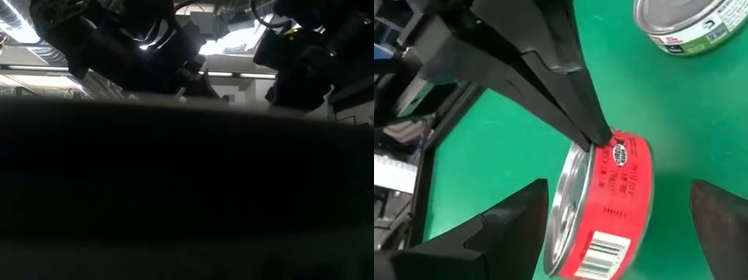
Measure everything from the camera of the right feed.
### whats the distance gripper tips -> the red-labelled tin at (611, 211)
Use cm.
1.8 cm, roughly.

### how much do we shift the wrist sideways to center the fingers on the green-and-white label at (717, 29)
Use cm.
My estimate is 6.7 cm to the right.

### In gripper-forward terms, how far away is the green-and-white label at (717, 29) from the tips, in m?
About 0.107 m along the axis.

